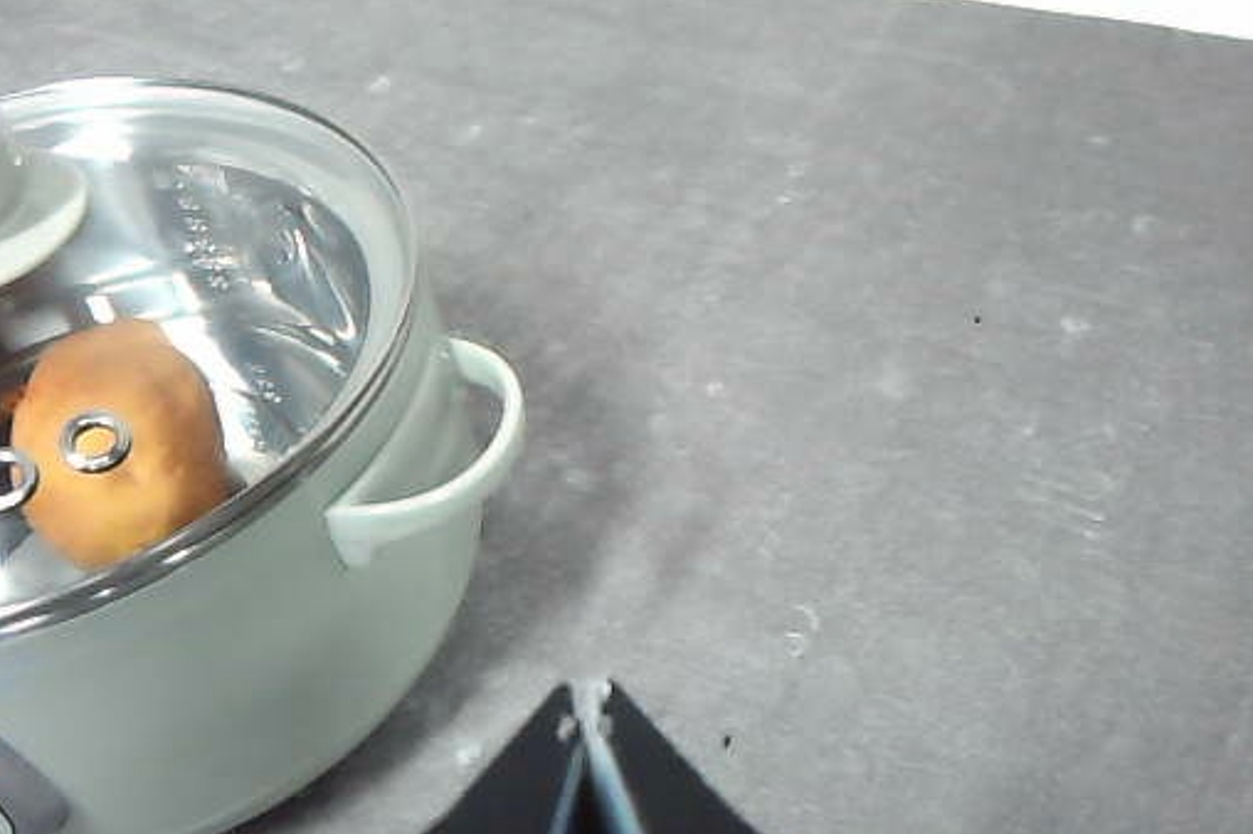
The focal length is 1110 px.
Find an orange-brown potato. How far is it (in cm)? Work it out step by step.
Pixel: (149, 467)
Endpoints: (37, 479), (207, 390)
Size in the image = √((207 - 37)² + (479 - 390)²) = 192 px
True size ≈ 5.7 cm
Distance from the camera = focal length × true size / size in the image = 1110 × 5.7 / 192 = 33.0 cm
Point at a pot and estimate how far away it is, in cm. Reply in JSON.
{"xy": [196, 674], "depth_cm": 28.4}
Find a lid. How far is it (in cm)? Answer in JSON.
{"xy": [149, 280], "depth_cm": 41.1}
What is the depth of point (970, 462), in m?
0.439
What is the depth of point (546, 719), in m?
0.119
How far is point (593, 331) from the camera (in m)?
0.505
